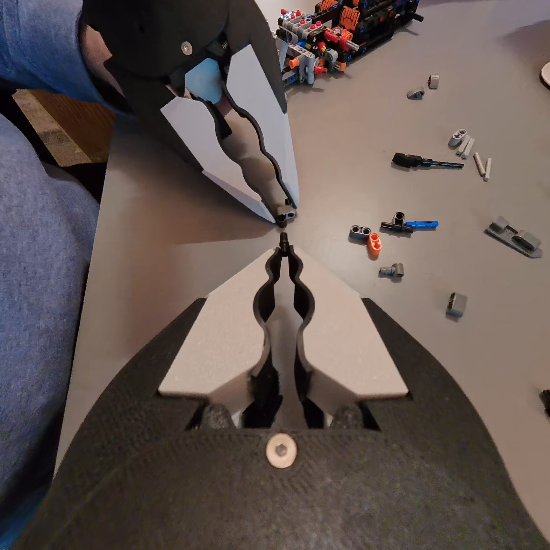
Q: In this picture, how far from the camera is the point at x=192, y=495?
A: 4 cm.
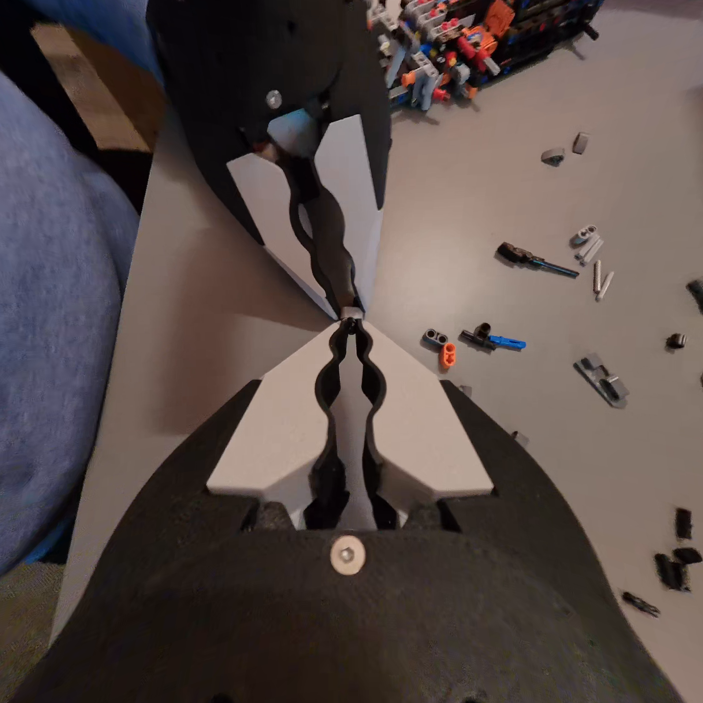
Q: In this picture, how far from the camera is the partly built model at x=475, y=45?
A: 23 cm.
